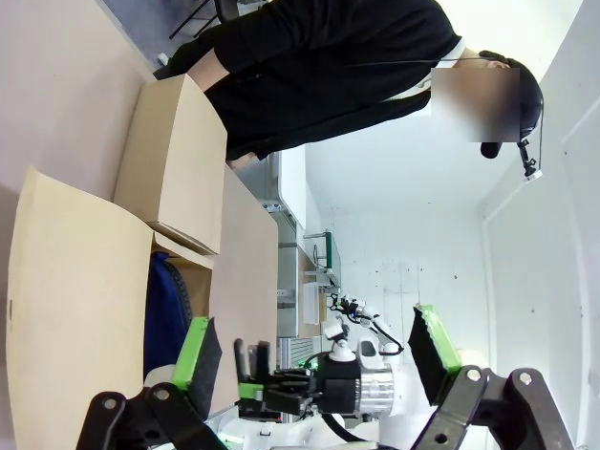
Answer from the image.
Q1. Tell me the distance from the camera to the blue pouch at (x=165, y=318).
A1. 409 mm

Q2. Tell me the distance from the camera to the box at (x=74, y=284).
A2. 259 mm

Q3. Tell me the distance from the camera to pixel (x=230, y=53).
A3. 652 mm

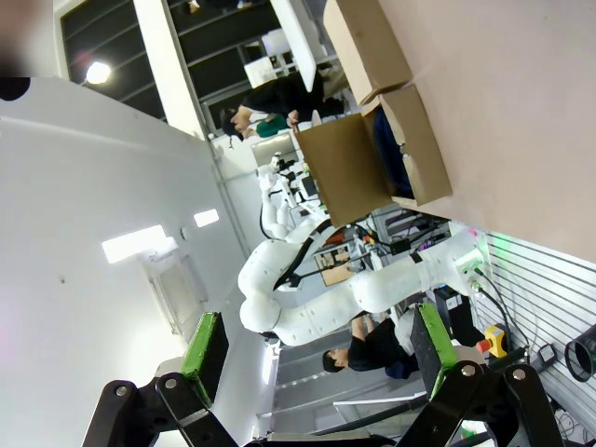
Q4. Tell me the distance from the camera to pixel (x=6, y=220).
A4. 1460 mm

Q5. Tell me the distance from the camera to pixel (x=374, y=133).
A5. 754 mm

Q6. Tell me the distance from the camera to pixel (x=218, y=207).
A6. 5314 mm

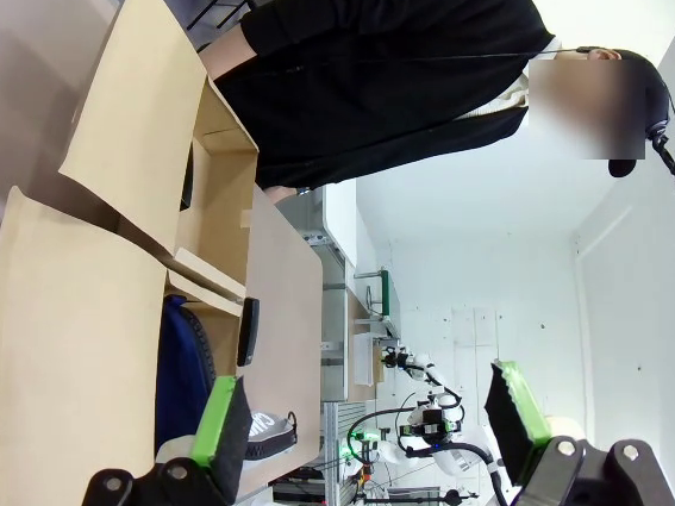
Q7. Tell me the distance from the camera to the box at (x=75, y=336).
A7. 271 mm

Q8. Tell me the distance from the camera to pixel (x=310, y=0).
A8. 588 mm

Q9. Tell me the distance from the camera to pixel (x=257, y=398).
A9. 780 mm

